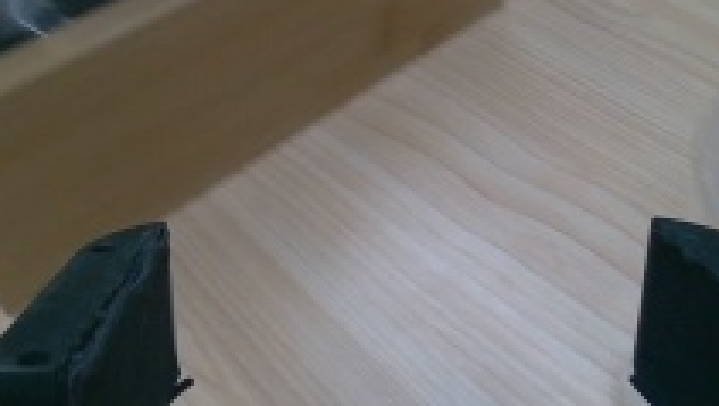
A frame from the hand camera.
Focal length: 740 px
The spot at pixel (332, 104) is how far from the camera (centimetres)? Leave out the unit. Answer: 27
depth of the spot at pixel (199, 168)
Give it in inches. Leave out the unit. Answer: 9
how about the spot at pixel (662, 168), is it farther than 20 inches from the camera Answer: No
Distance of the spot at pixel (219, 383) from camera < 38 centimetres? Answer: Yes
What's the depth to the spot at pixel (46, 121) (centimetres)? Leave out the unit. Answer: 19
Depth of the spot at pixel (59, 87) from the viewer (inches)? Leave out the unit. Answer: 7
